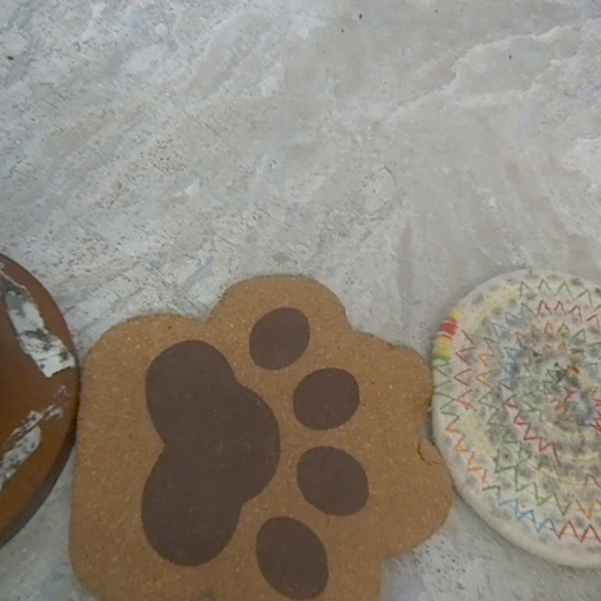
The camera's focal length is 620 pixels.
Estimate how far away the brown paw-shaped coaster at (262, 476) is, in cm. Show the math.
Actual size ~ 11.8 cm
Edge pixels: (82, 444), (449, 479)
Size in the image = sqrt((449 - 82)**2 + (479 - 444)**2) = 369 px
Distance = focal length * actual size / size in the image = 620 * 11.8 / 369 = 19.8 cm
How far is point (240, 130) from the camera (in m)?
0.265
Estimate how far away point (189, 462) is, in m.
0.194
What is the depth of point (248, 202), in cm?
25.0
